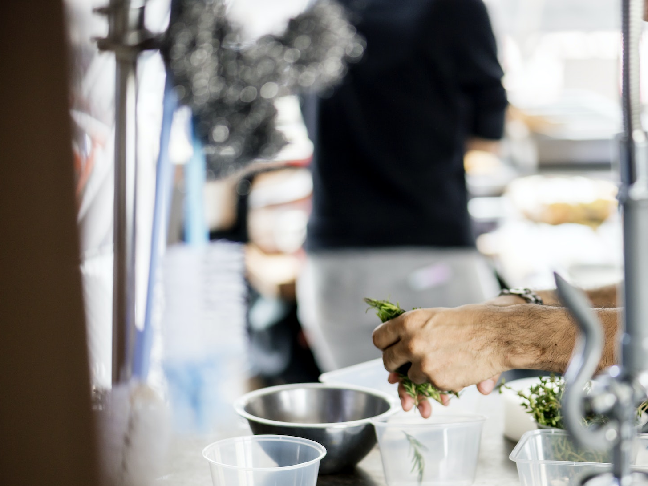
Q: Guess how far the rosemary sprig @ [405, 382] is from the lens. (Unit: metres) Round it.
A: 1.4m
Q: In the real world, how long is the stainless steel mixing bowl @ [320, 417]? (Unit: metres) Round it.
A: 0.2m
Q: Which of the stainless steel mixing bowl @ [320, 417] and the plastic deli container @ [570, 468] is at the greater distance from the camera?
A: the stainless steel mixing bowl
